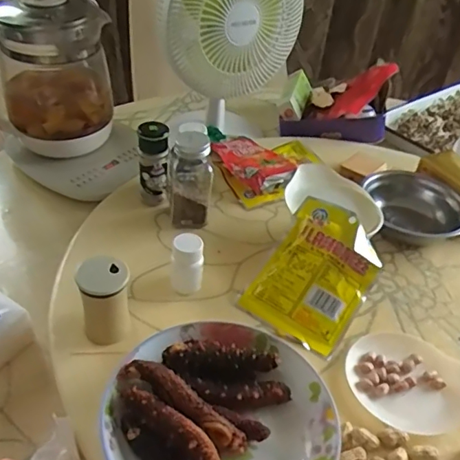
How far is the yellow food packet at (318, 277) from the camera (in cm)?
54.7
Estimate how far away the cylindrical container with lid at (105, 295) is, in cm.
49.8
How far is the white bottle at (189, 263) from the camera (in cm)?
54.9
